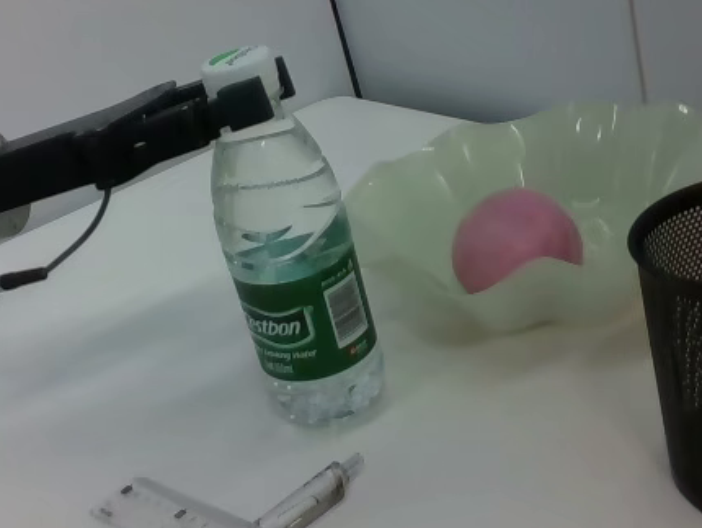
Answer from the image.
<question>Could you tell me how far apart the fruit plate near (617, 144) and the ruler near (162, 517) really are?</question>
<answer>About 34.2 centimetres.</answer>
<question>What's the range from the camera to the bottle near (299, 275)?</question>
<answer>About 43.6 centimetres from the camera.</answer>
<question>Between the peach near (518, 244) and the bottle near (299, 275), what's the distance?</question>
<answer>Just about 12.3 centimetres.</answer>
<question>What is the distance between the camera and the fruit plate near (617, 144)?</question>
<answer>That's 59.9 centimetres.</answer>
